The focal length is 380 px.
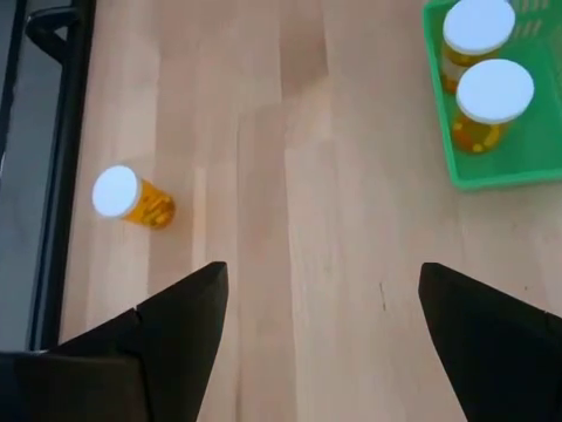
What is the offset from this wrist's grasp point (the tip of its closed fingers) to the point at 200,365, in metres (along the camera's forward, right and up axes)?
(-0.019, -0.028, -0.017)

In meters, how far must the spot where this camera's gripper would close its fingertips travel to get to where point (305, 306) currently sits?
0.21

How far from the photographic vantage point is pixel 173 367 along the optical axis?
76 mm

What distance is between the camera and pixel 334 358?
29.8 cm

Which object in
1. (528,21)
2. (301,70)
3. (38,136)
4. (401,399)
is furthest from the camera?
(38,136)

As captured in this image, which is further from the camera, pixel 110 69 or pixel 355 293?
pixel 110 69

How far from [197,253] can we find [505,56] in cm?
32.4

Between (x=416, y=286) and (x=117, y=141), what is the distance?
339mm

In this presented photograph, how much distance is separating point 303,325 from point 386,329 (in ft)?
0.22

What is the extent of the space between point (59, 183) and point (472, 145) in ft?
1.32

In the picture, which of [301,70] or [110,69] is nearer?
[301,70]

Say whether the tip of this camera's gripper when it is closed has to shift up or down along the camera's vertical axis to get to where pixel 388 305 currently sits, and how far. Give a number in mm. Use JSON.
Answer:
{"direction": "down", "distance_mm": 54}

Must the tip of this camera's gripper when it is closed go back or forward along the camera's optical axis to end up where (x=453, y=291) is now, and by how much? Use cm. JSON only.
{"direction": "back", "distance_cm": 2.6}

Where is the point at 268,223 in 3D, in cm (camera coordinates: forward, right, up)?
(34.4, -1.1, -1.1)

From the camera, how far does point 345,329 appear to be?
30.2cm

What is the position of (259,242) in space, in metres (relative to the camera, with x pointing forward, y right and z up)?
(0.341, -0.020, -0.028)

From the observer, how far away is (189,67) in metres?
0.42

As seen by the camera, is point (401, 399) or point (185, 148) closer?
point (401, 399)

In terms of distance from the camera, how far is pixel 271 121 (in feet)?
1.22

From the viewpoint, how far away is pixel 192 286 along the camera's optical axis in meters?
0.09

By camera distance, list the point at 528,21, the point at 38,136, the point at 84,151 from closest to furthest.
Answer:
the point at 528,21, the point at 84,151, the point at 38,136

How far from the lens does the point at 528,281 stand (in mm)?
278

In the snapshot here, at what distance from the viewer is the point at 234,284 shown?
336 mm

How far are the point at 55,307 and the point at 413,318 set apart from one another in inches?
13.27

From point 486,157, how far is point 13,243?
72.16 inches

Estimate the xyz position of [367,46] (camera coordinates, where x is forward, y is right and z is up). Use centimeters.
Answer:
(36.7, 8.3, 15.9)

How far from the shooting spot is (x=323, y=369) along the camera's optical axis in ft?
0.98
